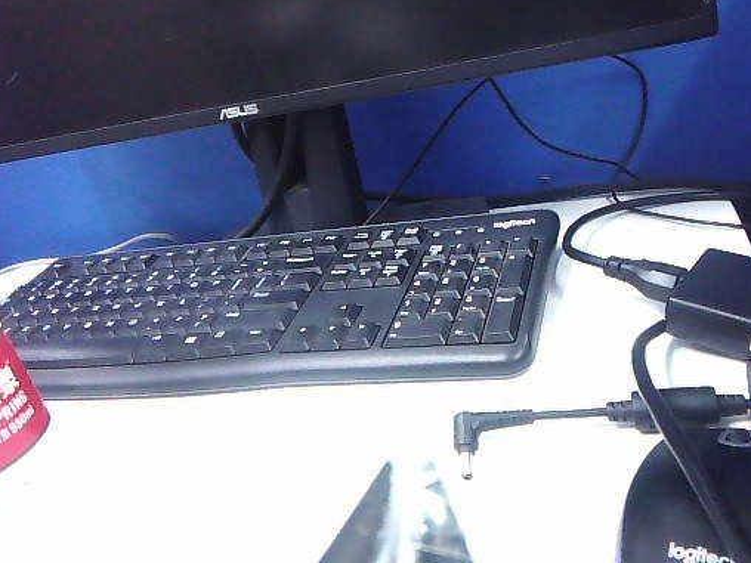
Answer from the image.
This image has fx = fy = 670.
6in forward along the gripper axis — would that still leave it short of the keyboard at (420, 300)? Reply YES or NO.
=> YES
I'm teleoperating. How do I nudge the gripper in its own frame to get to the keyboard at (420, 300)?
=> left by 1.0in; down by 6.9in; forward by 9.7in
